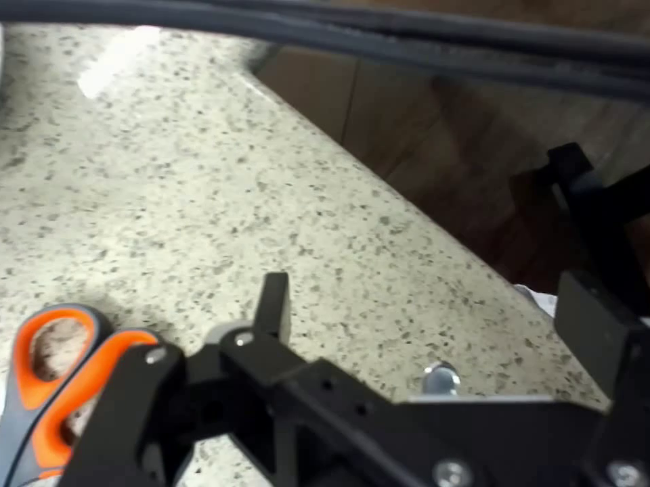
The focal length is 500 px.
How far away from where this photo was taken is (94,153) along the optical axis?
27.6 centimetres

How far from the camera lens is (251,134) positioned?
0.28 m

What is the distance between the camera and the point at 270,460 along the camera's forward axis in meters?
0.10

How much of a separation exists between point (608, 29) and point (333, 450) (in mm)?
1550

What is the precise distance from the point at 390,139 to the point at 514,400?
1.16 m

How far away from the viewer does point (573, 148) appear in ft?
3.72

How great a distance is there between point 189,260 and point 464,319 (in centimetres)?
15.2

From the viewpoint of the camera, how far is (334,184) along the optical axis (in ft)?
0.92

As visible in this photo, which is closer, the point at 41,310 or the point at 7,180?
the point at 41,310

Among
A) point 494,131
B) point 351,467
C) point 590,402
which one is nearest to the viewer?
point 351,467

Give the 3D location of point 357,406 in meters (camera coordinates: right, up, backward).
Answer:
(0.006, -0.029, -0.087)

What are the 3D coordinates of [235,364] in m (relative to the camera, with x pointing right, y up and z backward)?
(-0.019, -0.026, -0.108)

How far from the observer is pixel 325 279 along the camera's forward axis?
269 mm

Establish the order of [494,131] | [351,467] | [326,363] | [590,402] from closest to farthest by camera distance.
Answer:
[351,467] → [326,363] → [590,402] → [494,131]

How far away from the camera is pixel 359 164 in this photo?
286 millimetres

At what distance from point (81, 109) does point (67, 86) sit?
0.056ft

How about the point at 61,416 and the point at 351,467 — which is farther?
the point at 61,416

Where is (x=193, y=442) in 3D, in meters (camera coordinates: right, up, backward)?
(-0.030, -0.046, -0.115)

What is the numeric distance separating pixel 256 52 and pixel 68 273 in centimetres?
16.7

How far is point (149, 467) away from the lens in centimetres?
8.1

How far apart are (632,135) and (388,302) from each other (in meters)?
1.27

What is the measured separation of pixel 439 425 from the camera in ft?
0.28
